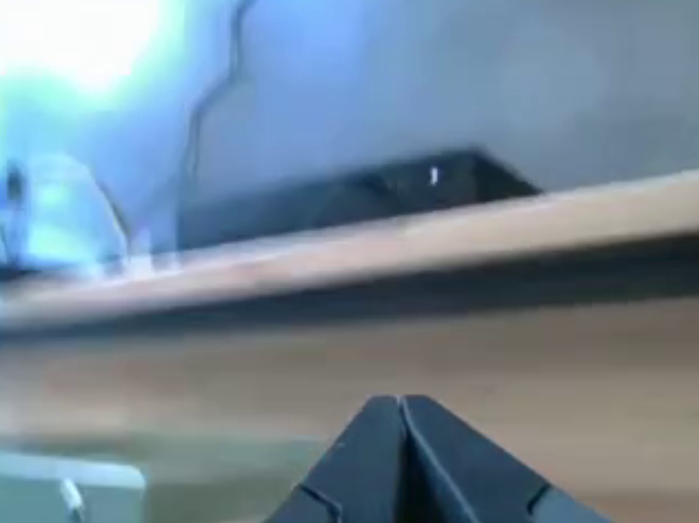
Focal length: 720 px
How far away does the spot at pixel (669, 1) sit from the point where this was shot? Around 111.8 centimetres.
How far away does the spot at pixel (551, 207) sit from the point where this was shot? Around 27.5 centimetres.
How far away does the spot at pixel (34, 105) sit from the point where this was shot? Around 235.5 centimetres.
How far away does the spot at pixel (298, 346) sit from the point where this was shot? Around 34.3 centimetres.
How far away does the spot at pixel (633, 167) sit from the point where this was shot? Around 109.5 centimetres.
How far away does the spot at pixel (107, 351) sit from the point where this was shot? Around 44.0 centimetres.
